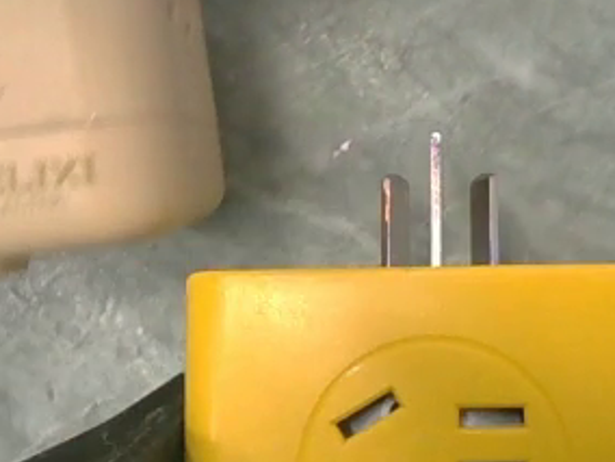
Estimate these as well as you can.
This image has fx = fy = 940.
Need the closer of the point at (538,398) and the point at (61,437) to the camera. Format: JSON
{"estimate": "point at (538,398)"}
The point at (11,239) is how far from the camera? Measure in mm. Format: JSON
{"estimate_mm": 122}
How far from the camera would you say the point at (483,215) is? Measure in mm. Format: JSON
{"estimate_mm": 160}
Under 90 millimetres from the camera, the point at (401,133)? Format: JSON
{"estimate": false}
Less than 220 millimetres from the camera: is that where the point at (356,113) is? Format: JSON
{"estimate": true}
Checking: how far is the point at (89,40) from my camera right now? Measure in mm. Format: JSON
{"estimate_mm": 119}
